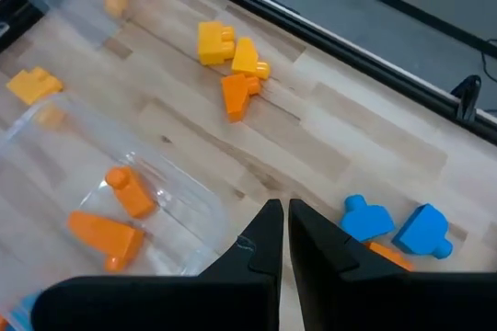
<question>I need the blue block @ (x=366, y=221) at the orange block @ (x=122, y=178). Do I move it left or right in the picture?</question>
<answer>left</answer>
<question>quick one: does the small yellow block @ (x=33, y=85) move right or left to get to the blue block @ (x=366, y=221)?</question>
<answer>right</answer>
<question>Which is it in the photo: is the orange block @ (x=122, y=178) up or down from the small yellow block @ (x=33, y=85)?</question>
<answer>down</answer>
<question>quick one: in the image, would the small yellow block @ (x=33, y=85) go down or up to get to the blue block @ (x=366, y=221)?</question>
<answer>down</answer>
<question>With an aperture of 2 centimetres, is the gripper too narrow for the orange block @ (x=122, y=178)? Answer yes or no.</question>
<answer>Yes</answer>
